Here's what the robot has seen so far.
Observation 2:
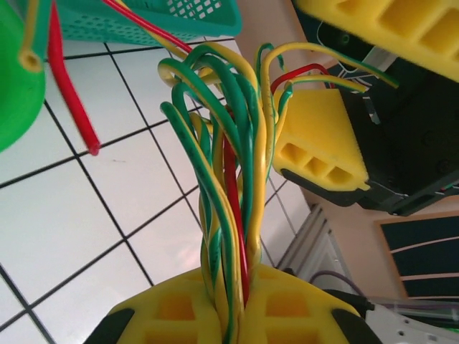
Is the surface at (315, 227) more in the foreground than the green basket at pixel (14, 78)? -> no
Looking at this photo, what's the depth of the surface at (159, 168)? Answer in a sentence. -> The surface at (159, 168) has a depth from the camera of 36.0 cm.
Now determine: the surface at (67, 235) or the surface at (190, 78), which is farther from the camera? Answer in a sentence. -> In this photo, of the surface at (67, 235) and the surface at (190, 78), the more distant one is the surface at (67, 235).
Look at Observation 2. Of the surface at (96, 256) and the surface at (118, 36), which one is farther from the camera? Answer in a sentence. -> Of the surface at (118, 36) and the surface at (96, 256), the camera is farther from the surface at (118, 36).
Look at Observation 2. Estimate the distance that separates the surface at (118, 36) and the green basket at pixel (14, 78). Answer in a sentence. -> Taking depth into account, the surface at (118, 36) and the green basket at pixel (14, 78) are 17.6 cm apart.
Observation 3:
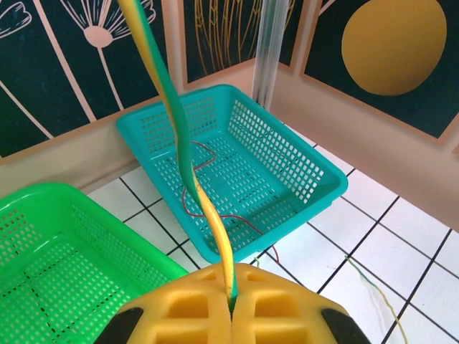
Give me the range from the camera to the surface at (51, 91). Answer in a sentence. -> The surface at (51, 91) is at a depth of 42.1 cm.
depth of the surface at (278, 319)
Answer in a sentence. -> The distance from the camera to the surface at (278, 319) is 6.0 cm.
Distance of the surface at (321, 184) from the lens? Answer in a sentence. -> Seen from the camera, the surface at (321, 184) lies at a depth of 47.9 cm.
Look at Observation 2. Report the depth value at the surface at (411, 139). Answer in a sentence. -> The camera is separated from the surface at (411, 139) by 12.8 cm.
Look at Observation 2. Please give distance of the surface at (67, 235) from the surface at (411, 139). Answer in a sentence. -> The actual distance between the surface at (67, 235) and the surface at (411, 139) is close to 28.2 cm.
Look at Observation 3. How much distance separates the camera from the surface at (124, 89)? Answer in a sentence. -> The photo places the surface at (124, 89) at a depth of 50.1 cm.
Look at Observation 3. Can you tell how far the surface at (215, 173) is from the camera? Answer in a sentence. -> The camera sees the surface at (215, 173) at a depth of 57.6 cm.
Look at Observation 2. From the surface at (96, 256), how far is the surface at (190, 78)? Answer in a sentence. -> Measured point to point, the surface at (96, 256) and the surface at (190, 78) are 26.3 cm apart.
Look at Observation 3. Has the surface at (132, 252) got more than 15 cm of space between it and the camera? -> yes
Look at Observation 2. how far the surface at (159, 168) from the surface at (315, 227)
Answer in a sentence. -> Measured in 3D, the distance from the surface at (159, 168) to the surface at (315, 227) is 40.7 cm.
